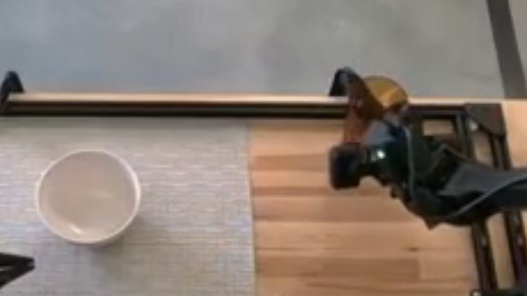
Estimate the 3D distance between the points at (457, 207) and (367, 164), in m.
0.191
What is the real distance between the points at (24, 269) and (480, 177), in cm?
56.6
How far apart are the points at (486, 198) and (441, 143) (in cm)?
21.0
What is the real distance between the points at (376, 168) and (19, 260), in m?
0.517
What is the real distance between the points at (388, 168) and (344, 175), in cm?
11.5
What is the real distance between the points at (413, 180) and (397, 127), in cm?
7.0
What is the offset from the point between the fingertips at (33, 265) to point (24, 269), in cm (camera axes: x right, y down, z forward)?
-0.9, 0.5, -1.1
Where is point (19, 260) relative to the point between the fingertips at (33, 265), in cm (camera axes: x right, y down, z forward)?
-1.5, -0.6, -1.0
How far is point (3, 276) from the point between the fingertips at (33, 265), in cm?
4.2
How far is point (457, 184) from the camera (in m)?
0.882
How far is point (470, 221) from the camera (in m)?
0.881
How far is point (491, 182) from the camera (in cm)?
84.5
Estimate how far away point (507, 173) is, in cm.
83.7
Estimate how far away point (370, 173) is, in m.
1.059
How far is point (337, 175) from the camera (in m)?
1.043
